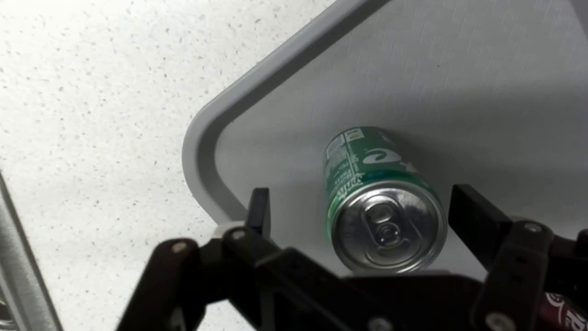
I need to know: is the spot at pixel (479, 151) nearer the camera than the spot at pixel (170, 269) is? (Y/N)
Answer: N.
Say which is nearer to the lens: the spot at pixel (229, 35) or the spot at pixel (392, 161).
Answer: spot at pixel (392, 161)
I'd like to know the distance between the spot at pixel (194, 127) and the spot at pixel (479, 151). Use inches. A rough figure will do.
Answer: 8
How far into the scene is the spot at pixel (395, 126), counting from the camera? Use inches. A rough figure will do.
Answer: 10
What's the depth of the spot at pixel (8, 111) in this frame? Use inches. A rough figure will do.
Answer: 10
